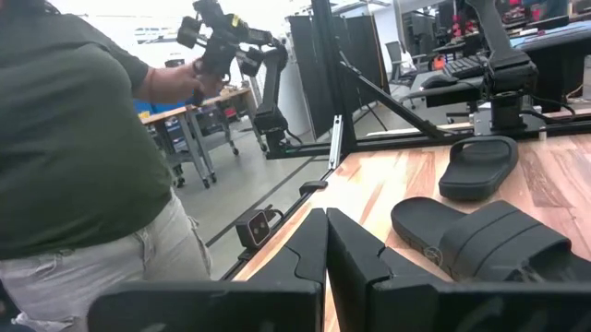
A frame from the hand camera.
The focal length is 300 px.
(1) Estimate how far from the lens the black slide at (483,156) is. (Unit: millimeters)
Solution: roughly 534 mm
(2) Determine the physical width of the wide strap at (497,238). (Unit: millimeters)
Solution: roughly 98 mm
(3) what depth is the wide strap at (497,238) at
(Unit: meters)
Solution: roughly 0.284 m
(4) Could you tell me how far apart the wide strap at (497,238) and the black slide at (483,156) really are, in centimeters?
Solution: roughly 30.1 cm
